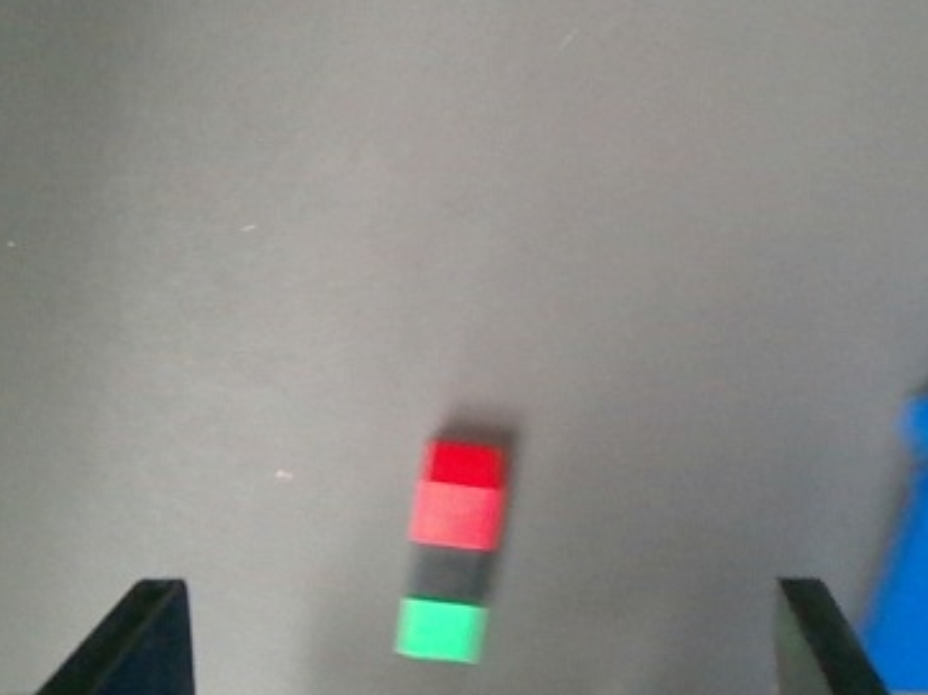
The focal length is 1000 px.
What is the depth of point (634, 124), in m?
0.43
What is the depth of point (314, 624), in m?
0.51
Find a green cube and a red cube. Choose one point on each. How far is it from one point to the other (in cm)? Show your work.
Green cube: at (437, 632), depth ≈ 48.7 cm
Red cube: at (460, 485), depth ≈ 45.2 cm
Difference across the image ≈ 8.1 cm
Depth difference = 48.7 - 45.2 = 3.5 cm
Straight-line distance = √(difference across the image² + depth difference²) = √(8.1² + 3.5²) = 8.8 cm
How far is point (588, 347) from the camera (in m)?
0.46
